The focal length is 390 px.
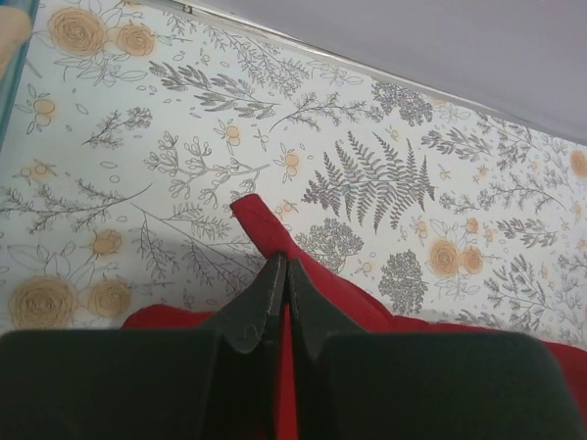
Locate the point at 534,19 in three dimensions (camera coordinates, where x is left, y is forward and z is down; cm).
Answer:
(-20.3, 32.3, -16.9)

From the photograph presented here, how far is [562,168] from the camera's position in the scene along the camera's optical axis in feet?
1.670

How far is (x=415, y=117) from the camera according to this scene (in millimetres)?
413

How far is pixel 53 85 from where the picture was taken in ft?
0.898

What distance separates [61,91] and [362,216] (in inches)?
10.53

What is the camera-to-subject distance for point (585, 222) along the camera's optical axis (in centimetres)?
51.3

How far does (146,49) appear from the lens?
12.01 inches

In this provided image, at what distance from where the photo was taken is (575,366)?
1.357 feet

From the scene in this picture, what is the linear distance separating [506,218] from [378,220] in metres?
0.183

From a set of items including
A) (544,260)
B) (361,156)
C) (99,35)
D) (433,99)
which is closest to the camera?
(99,35)

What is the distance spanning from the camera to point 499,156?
0.461 metres

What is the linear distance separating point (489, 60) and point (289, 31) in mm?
202

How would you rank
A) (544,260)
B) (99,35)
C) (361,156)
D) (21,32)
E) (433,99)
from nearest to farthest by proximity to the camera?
(21,32)
(99,35)
(361,156)
(433,99)
(544,260)

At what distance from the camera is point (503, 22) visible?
0.329 metres

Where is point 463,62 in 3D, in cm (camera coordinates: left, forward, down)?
(-17.2, 39.0, -16.0)

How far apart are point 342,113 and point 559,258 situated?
34.0cm

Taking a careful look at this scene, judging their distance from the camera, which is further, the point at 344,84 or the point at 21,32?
the point at 344,84

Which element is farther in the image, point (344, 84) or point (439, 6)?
point (344, 84)

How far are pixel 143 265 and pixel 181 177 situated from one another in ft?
0.240

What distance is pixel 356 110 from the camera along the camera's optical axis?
1.253 ft

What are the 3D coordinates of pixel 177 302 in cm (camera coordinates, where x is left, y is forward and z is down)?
(8.7, 28.8, 6.2)

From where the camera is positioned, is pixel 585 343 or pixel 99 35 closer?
pixel 99 35

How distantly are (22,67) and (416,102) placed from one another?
1.171 feet
